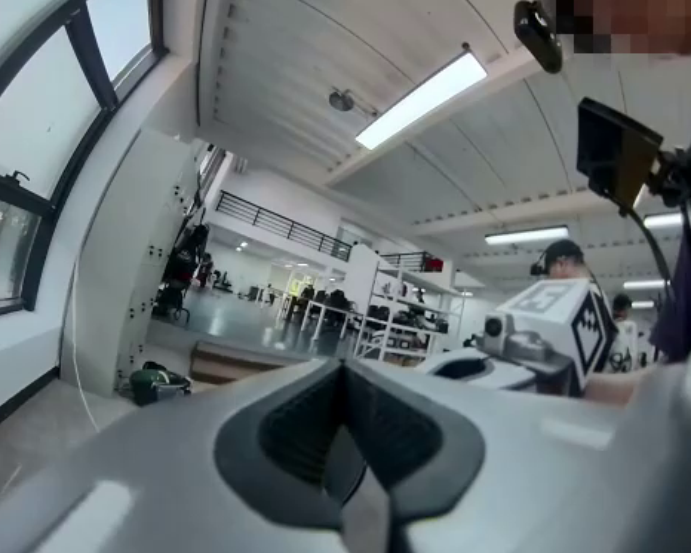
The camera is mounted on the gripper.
The range from the camera to point (384, 52) is 46.4 in.
Of point (516, 387) and point (235, 148), the camera is closer to point (516, 387).
Seen from the camera, point (151, 148) lies at a depth of 42.7 in.
From where the picture was taken, point (490, 73) is about 38.9 in away.
Of point (149, 307) and point (307, 157), the more remote from the camera is point (307, 157).
